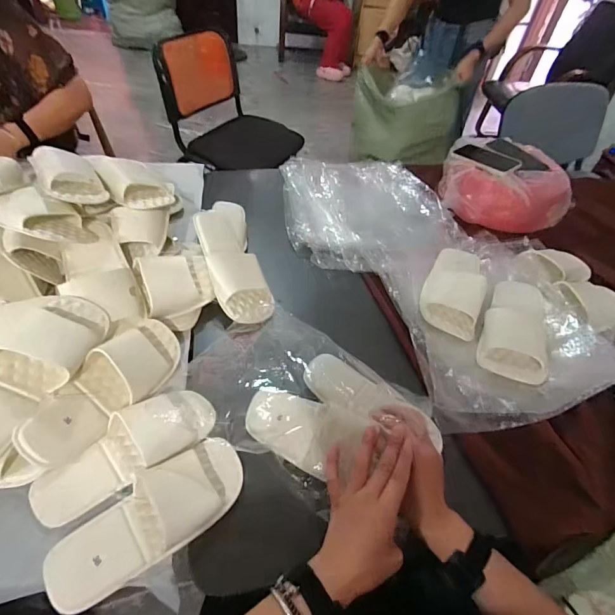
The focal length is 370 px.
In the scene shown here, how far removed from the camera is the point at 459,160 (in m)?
1.010

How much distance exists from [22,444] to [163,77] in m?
1.581

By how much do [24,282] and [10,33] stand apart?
2.481 ft

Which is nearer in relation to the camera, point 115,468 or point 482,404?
point 115,468

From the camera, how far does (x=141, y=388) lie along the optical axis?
0.567m

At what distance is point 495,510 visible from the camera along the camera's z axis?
514mm

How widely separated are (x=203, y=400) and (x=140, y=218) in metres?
0.385

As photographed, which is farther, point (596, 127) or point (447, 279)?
point (596, 127)

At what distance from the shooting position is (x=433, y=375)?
0.606 metres

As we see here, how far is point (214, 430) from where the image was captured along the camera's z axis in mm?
553

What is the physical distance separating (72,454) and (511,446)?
651 mm

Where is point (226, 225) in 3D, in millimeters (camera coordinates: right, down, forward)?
(-177, -179, 812)

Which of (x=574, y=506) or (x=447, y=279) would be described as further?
(x=447, y=279)

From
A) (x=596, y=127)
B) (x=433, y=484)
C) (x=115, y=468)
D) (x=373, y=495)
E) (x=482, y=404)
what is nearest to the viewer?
(x=373, y=495)

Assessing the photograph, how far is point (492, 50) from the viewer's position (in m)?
1.599

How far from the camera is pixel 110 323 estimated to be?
0.598 meters

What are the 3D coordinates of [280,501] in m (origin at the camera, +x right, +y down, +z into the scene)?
(-0.040, 0.287, 0.552)

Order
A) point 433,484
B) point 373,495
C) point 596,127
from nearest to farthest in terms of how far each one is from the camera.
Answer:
1. point 373,495
2. point 433,484
3. point 596,127

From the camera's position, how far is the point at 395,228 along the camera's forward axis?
3.030 feet

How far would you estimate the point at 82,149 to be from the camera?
1.374 metres

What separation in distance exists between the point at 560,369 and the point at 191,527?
619mm

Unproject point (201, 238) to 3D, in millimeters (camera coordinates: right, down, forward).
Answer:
(-215, -140, 754)

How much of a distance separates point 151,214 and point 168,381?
0.338 m
